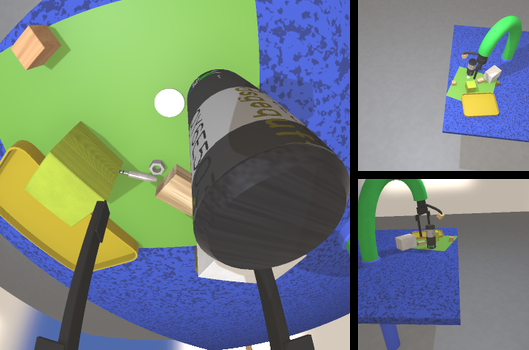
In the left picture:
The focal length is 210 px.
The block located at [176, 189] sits 198 mm from the camera.
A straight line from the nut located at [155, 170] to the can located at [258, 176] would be 163 mm long.
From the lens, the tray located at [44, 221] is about 264 mm away.
